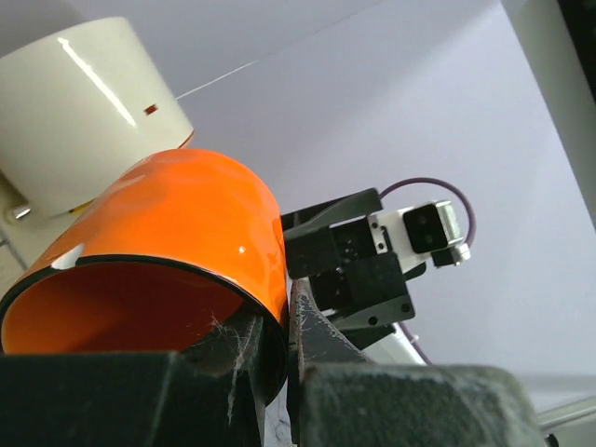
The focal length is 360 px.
**Which is closest to the camera between pixel (96, 47) and pixel (473, 329)? Answer in a sentence.**
Pixel (96, 47) is closer.

**Which is closest to the camera between pixel (99, 141) and pixel (378, 116)? Answer in a sentence.**
Pixel (99, 141) is closer.

**the depth at pixel (501, 322)? Report lengths in meters. Answer in a sentence.**
It's about 0.827 meters away.

**what depth is pixel (375, 49) at
Report lengths in meters. Tell me briefly.**
0.821 meters.

**Camera distance of pixel (470, 161)? Report lengths in meters. Answer in a sentence.**
It's about 0.811 meters away.

**How far would I have to move to get from pixel (473, 329) to pixel (96, 47) in a straight line? Report lengths in meters. Tell me briefly.**
Straight line: 0.881 meters.

